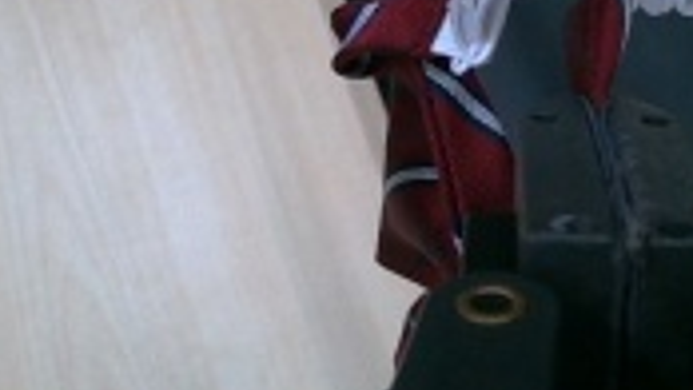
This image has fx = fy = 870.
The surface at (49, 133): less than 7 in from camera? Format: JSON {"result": false}
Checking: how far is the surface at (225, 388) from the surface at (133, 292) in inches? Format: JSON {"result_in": 1.9}
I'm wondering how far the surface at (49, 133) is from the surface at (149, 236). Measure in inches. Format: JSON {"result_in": 2.3}
